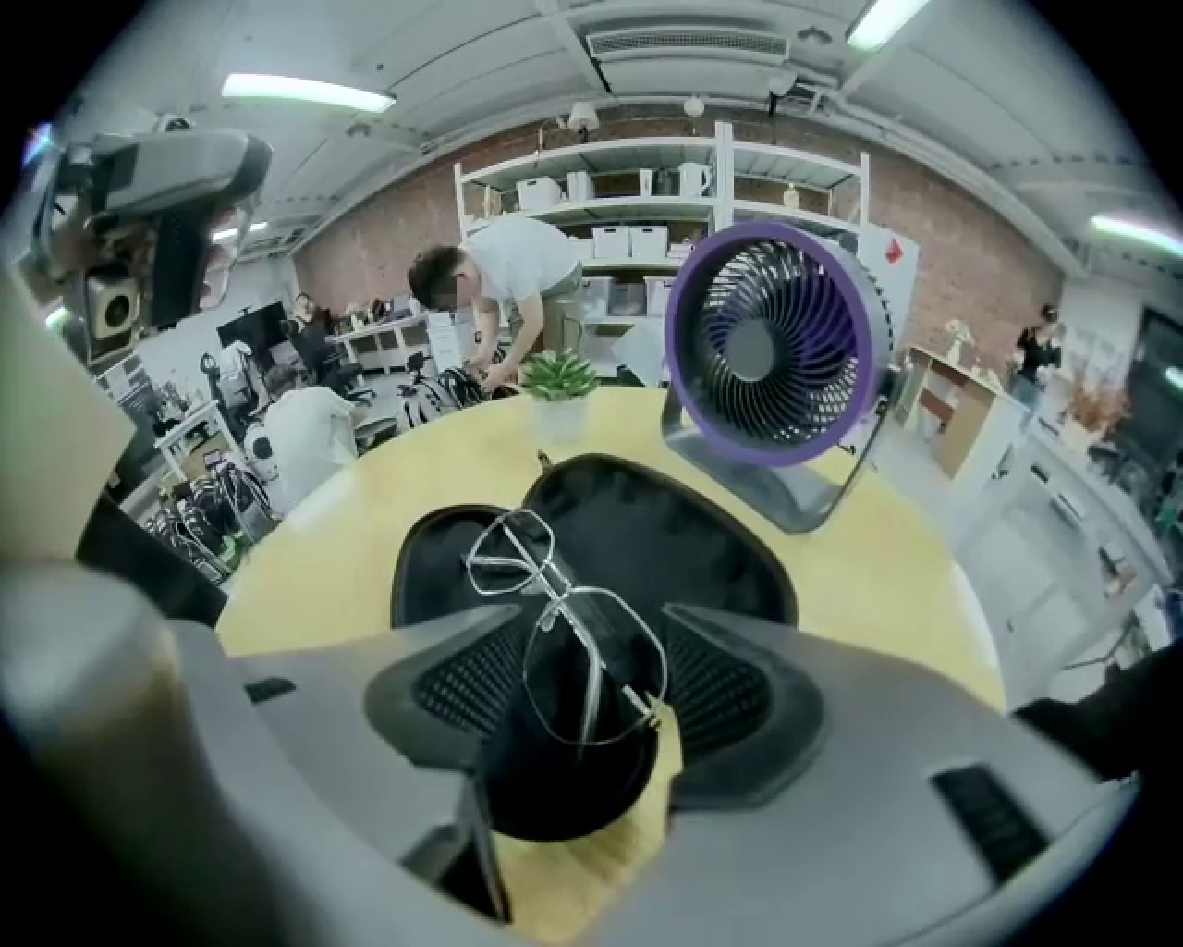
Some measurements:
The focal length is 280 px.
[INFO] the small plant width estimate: 6.7 cm
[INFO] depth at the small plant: 23.5 cm
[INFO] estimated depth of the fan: 14.2 cm
